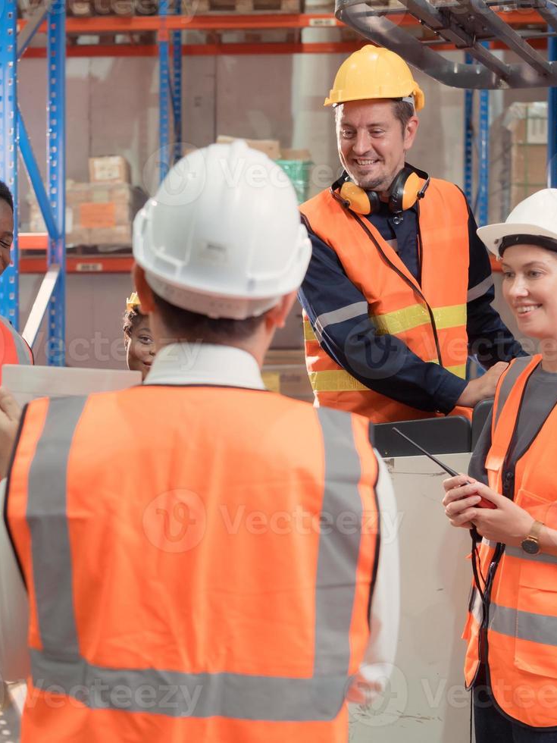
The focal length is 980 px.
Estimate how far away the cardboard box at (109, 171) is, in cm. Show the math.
Opposite edges: (88, 169), (130, 169)
Real size ≈ 32.6 cm
Size in pixels = 130 - 88 = 42 px
Depth = focal length × real size / size in pixels = 980 × 32.6 / 42 = 760.7 cm
